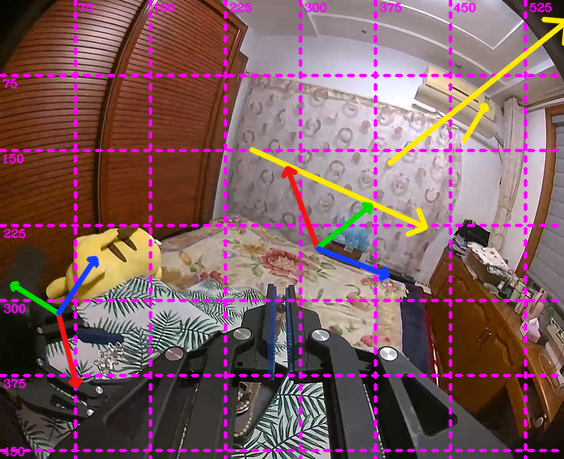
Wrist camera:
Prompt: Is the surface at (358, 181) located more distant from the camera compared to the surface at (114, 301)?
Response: yes

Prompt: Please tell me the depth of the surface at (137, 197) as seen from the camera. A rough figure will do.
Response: About 0.86 m.

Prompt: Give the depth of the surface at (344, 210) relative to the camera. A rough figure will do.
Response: The surface at (344, 210) sits about 2.00 m away.

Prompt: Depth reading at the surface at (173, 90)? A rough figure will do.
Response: It's roughly 0.77 m from the lens.

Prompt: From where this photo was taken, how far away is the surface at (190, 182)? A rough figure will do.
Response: Depth: 1.19 m.

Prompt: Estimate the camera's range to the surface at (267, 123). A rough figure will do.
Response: I'd say 1.97 m.

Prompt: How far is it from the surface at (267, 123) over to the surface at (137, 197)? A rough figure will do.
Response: Best guess: 1.57 m.

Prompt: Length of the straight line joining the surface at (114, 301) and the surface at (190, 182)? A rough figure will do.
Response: roughly 0.99 m

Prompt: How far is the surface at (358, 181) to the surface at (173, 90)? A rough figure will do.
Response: Estimated: 1.67 m.

